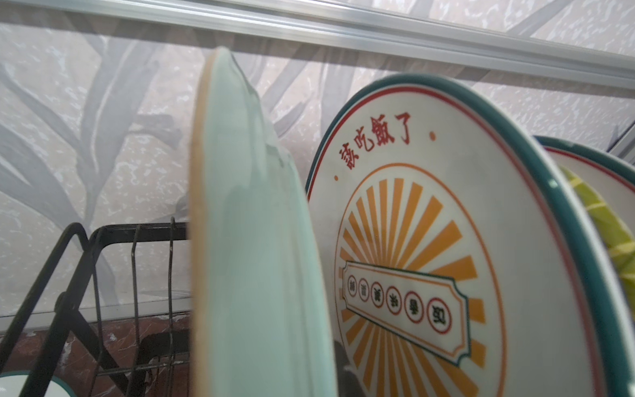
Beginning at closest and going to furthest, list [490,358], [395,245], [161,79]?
[490,358], [395,245], [161,79]

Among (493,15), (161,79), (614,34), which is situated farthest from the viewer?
(614,34)

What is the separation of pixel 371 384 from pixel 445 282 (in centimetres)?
8.7

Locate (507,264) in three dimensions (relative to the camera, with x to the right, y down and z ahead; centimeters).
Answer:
(5.7, 1.8, 8.6)

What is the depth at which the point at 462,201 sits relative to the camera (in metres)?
0.10

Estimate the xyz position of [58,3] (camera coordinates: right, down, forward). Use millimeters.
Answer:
(-177, -124, 174)

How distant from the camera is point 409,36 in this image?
26.3cm

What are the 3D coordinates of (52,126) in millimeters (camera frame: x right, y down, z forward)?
(-258, -65, 249)

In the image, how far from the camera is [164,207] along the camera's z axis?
339 millimetres

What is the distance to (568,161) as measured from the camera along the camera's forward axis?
14.6 cm

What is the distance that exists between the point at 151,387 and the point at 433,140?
1.380ft

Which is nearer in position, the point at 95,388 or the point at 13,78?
the point at 13,78

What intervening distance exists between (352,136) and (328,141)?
1.13 inches

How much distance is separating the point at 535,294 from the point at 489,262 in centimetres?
1.9

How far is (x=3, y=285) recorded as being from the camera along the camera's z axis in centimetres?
33.9

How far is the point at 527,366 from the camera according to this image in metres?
0.08

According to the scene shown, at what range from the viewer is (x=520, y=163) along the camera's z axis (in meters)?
0.07

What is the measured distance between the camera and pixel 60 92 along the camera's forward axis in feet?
0.77

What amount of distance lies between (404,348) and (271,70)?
9.93 inches

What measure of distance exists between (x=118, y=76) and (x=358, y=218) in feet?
0.82

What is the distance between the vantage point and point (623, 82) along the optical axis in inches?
14.32

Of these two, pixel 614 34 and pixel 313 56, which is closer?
pixel 313 56

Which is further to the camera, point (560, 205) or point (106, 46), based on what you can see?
point (106, 46)
